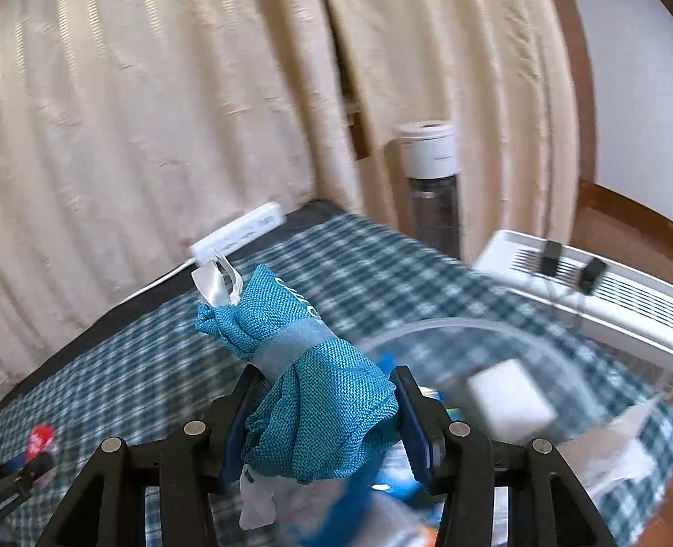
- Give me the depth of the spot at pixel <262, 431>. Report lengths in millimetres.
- 86 mm
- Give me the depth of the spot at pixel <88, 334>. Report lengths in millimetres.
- 442 mm
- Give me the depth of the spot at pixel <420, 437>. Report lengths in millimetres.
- 70 mm
